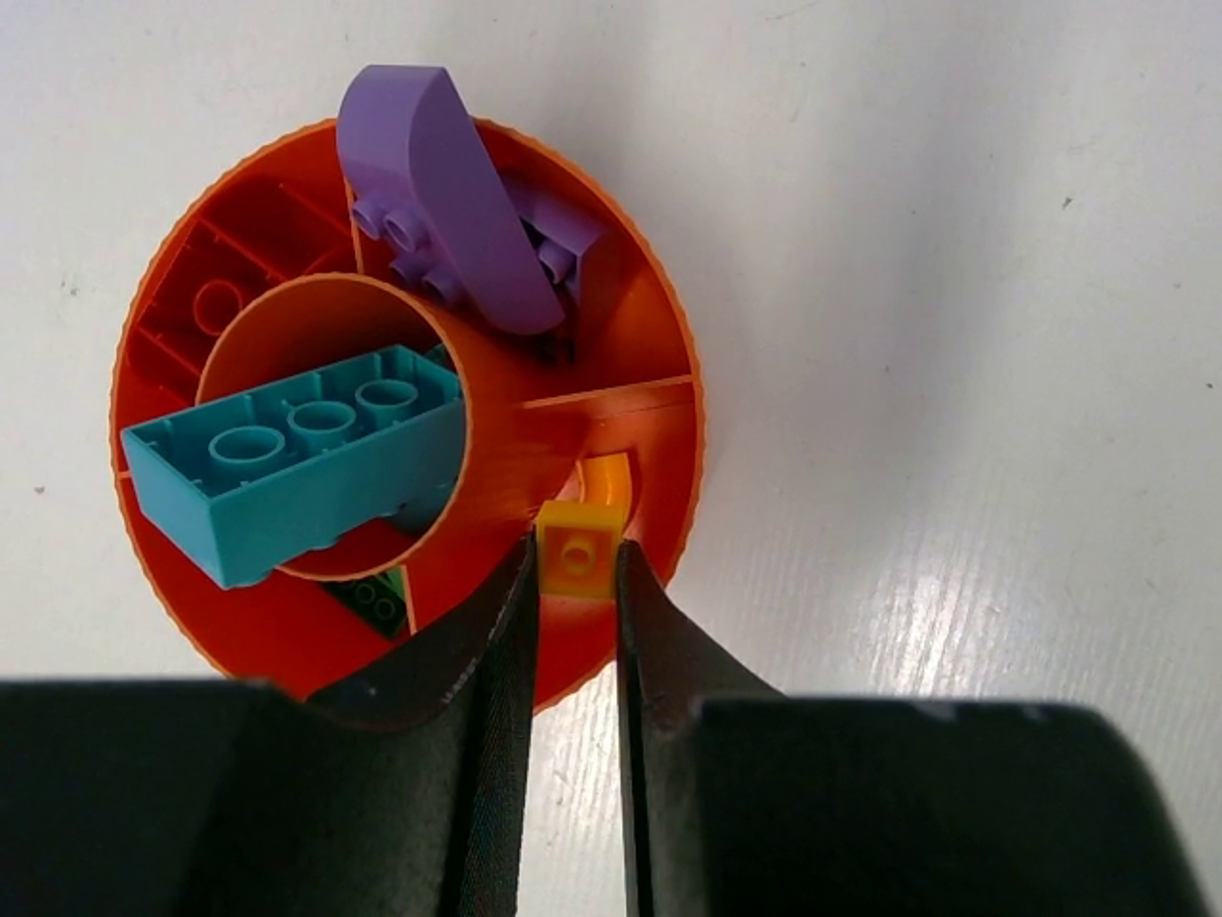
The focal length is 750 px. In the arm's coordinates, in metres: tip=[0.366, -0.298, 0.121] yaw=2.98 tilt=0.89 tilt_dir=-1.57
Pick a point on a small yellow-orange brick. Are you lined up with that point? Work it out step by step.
Small yellow-orange brick: pixel (579, 547)
Where the gripper would land if lowered vertically: (578, 551)
Gap right in the picture ≈ 0.002 m
Gap up in the picture ≈ 0.001 m
Picture right, in the arm's axes = (cos(yaw), sin(yaw)) = (cos(2.98), sin(2.98)) = (-0.987, 0.161)
Picture up, in the arm's axes = (-sin(yaw), cos(yaw)) = (-0.161, -0.987)
Move = gap right × picture right + gap up × picture up = 0.002 × (-0.987, 0.161) + 0.001 × (-0.161, -0.987) = (-0.002, -0.001) m
Target = tip + move = (0.366, -0.298) + (-0.002, -0.001) = (0.364, -0.299) m
Distance to move = √((-0.002)² + (-0.001)²) = 0.002 m
Lined up (within 0.02 m)? 0.002 < 0.02, so yes
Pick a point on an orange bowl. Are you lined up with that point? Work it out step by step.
Orange bowl: pixel (669, 478)
Where the gripper would land if lowered vertically: (578, 551)
Gap right in the picture ≈ 0.013 m
Gap up in the picture ≈ 0.013 m
Picture right, in the arm's axes = (cos(yaw), sin(yaw)) = (cos(2.98), sin(2.98)) = (-0.987, 0.161)
Picture up, in the arm's axes = (-sin(yaw), cos(yaw)) = (-0.161, -0.987)
Move = gap right × picture right + gap up × picture up = 0.013 × (-0.987, 0.161) + 0.013 × (-0.161, -0.987) = (-0.015, -0.011) m
Target = tip + move = (0.366, -0.298) + (-0.015, -0.011) = (0.351, -0.309) m
Distance to move = √((-0.015)² + (-0.011)²) = 0.019 m
Lined up (within 0.02 m)? 0.019 < 0.02, so yes
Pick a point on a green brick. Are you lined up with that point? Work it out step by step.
Green brick: pixel (373, 602)
Where the gripper would land if lowered vertically: (578, 551)
Gap right in the picture ≈ -0.081 m
Gap up in the picture ≈ -0.027 m
Picture right, in the arm's axes = (cos(yaw), sin(yaw)) = (cos(2.98), sin(2.98)) = (-0.987, 0.161)
Picture up, in the arm's axes = (-sin(yaw), cos(yaw)) = (-0.161, -0.987)
Move = gap right × picture right + gap up × picture up = -0.081 × (-0.987, 0.161) + (-0.027) × (-0.161, -0.987) = (0.084, 0.014) m
Target = tip + move = (0.366, -0.298) + (0.084, 0.014) = (0.450, -0.284) m
Distance to move = √(0.084² + 0.014²) = 0.085 m
Lined up (within 0.02 m)? 0.085 ≥ 0.02, so no
